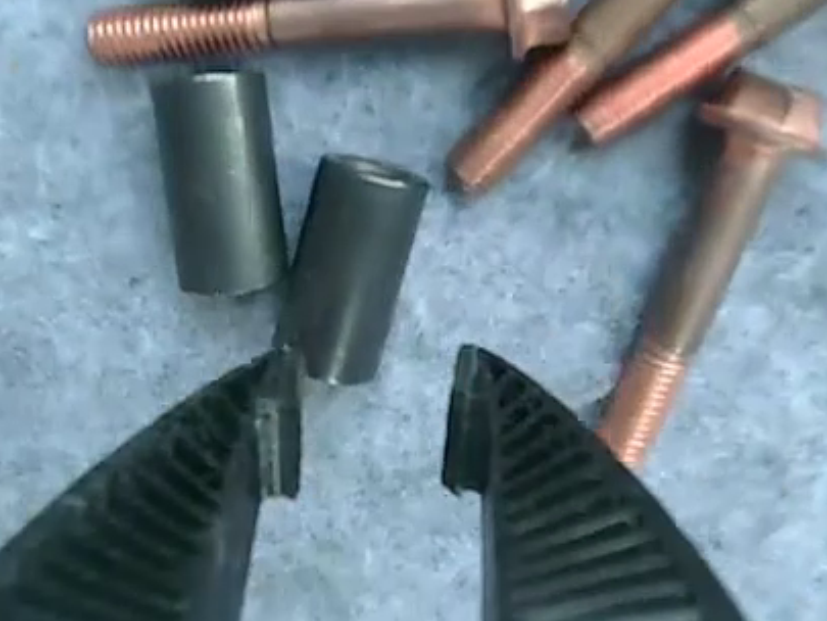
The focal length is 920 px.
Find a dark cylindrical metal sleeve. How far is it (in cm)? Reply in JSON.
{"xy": [364, 201], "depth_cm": 13.8}
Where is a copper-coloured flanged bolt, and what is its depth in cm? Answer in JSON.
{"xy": [768, 119], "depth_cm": 13.4}
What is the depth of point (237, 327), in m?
0.158
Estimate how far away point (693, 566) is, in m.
0.087
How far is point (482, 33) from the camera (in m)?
0.149
